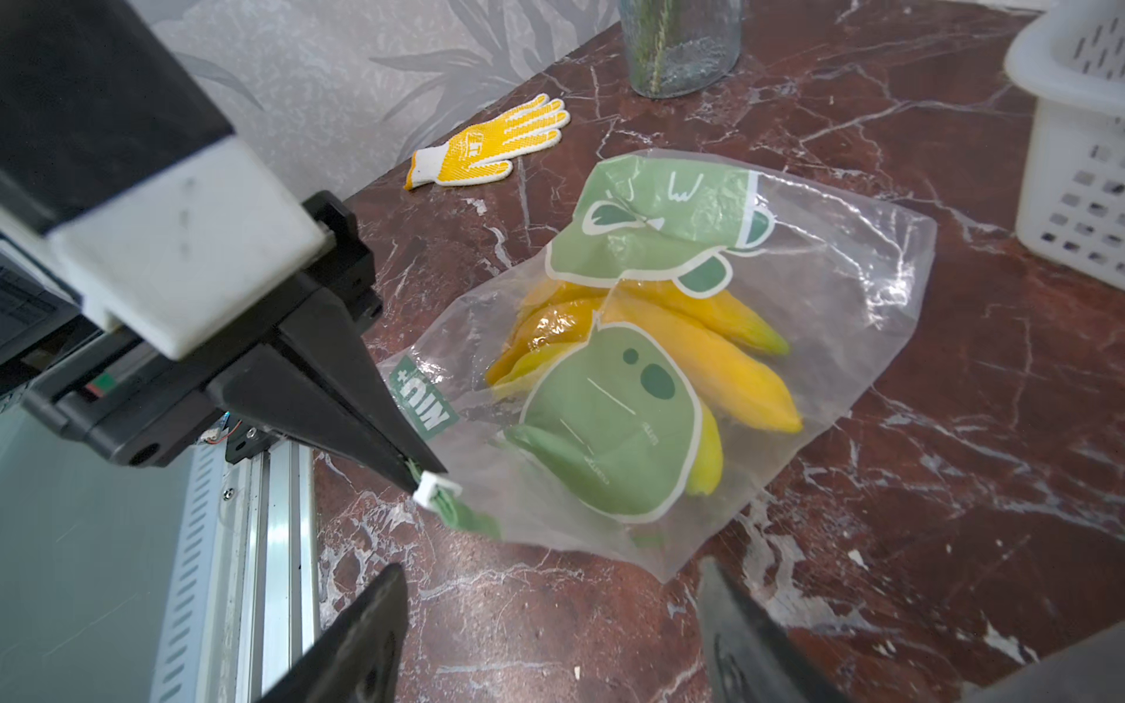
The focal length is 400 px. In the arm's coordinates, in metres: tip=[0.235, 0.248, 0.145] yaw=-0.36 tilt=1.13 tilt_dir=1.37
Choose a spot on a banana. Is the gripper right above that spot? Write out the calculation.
Banana: at (730, 371)
Spot straight below the gripper: (639, 628)
Offset right in the image ≈ 0.066 m
Offset up in the image ≈ 0.097 m
Image right, in the arm's axes = (cos(yaw), sin(yaw)) = (cos(-0.36), sin(-0.36)) = (0.936, -0.352)
Image up, in the arm's axes = (-sin(yaw), cos(yaw)) = (0.352, 0.936)
Move = offset right × image right + offset up × image up = 0.066 × (0.936, -0.352) + 0.097 × (0.352, 0.936) = (0.096, 0.068) m
Target = tip + move = (0.235, 0.248) + (0.096, 0.068) = (0.331, 0.316) m
Distance to move = √(0.096² + 0.068²) = 0.118 m
Lined up (within 0.02 m)? 0.118 ≥ 0.02, so no
